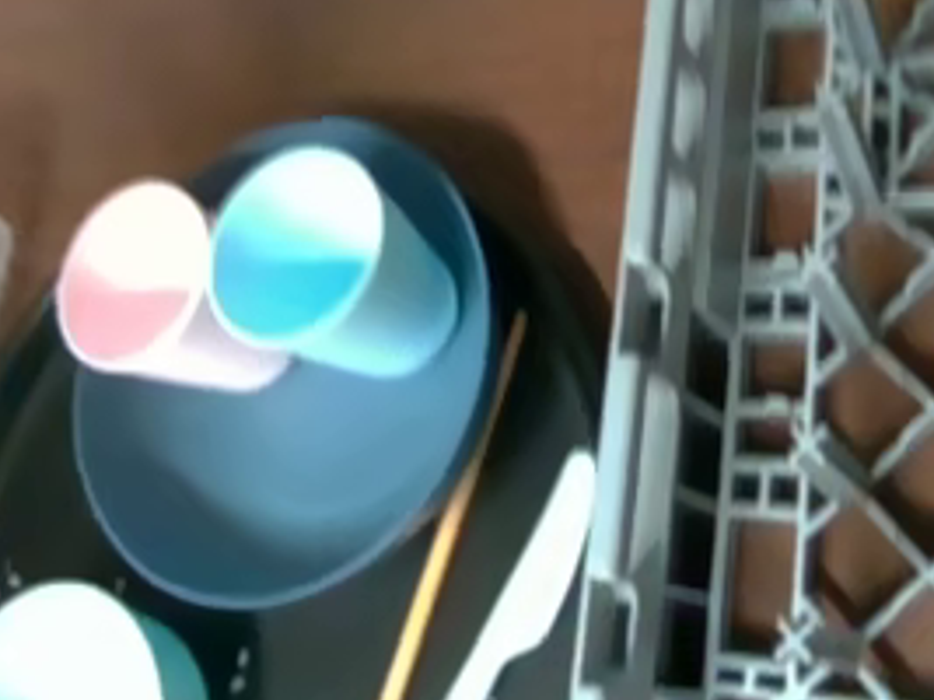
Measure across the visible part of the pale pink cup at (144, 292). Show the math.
True size ≈ 8.5 cm
Edges: (96, 208), (196, 384)
Apparent size = √((196 − 96)² + (384 − 208)²) = 202 px
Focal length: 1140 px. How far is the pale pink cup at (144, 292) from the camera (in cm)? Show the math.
Depth = focal length × true size ÷ apparent size = 1140 × 8.5 ÷ 202 = 48.0 cm
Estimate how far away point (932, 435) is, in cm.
38.2
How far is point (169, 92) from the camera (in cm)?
60.4
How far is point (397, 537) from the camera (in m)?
0.41
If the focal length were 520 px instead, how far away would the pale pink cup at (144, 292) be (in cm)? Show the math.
Depth = focal length × true size ÷ apparent size = 520 × 8.5 ÷ 202 = 21.9 cm
